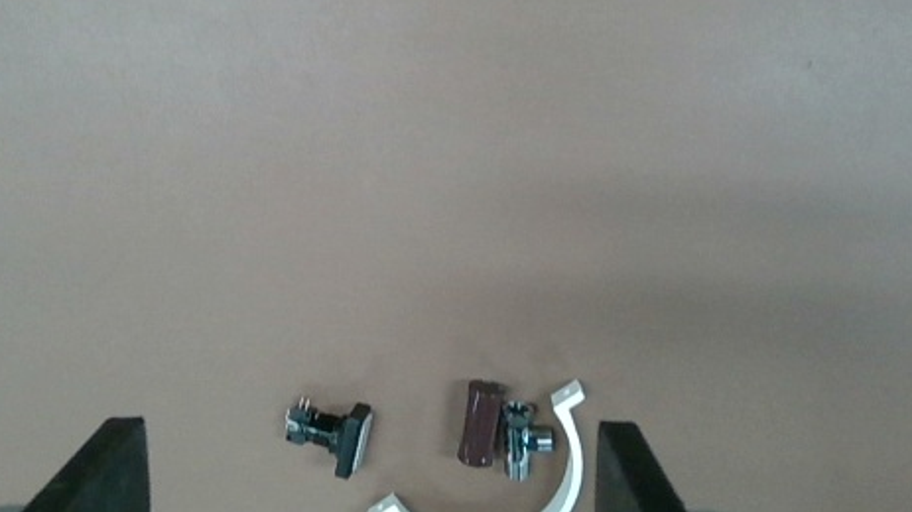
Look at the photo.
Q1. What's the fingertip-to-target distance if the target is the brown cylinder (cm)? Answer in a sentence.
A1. From the fingertips, the distance to the brown cylinder comes to 44.1 centimetres.

